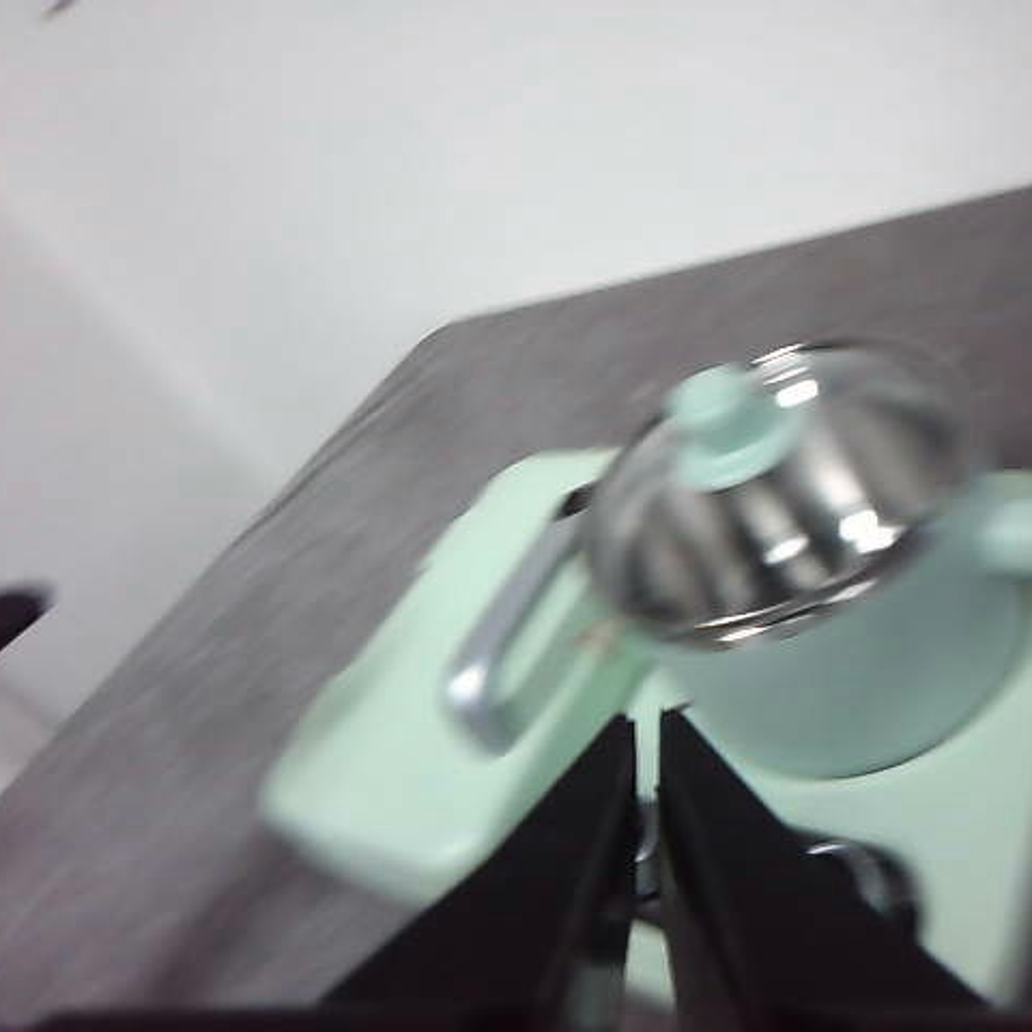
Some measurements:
What depth does the camera see the lid at, in centimetres? A rough figure will do. Reply in plain English.
=> About 34 centimeters from the camera.
The lid — how long is it, in centimetres? A rough figure will do. Reply in plain English.
=> Roughly 15 centimeters at its longest.
